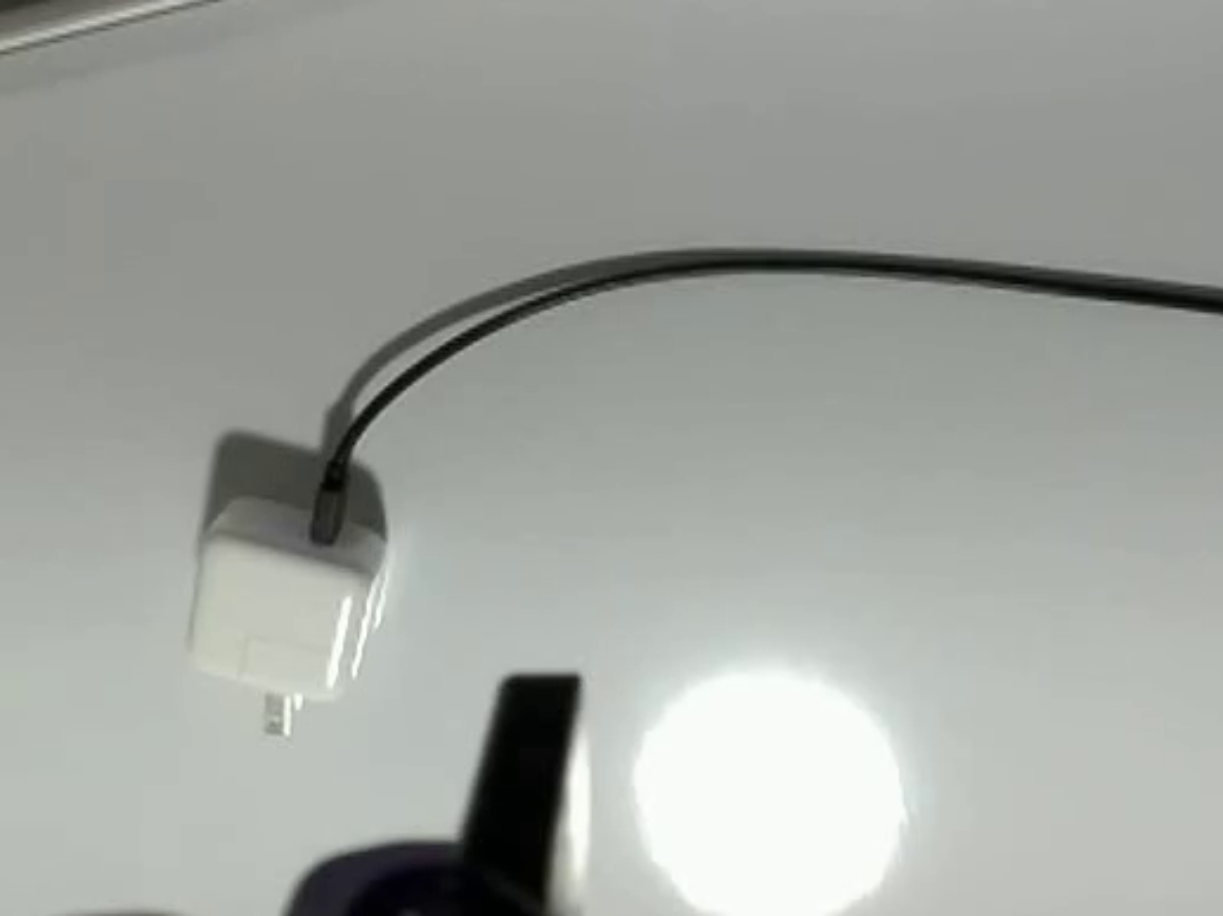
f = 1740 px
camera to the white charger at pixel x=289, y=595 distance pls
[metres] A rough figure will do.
0.46 m

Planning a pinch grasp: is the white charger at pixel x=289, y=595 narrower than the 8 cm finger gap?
yes

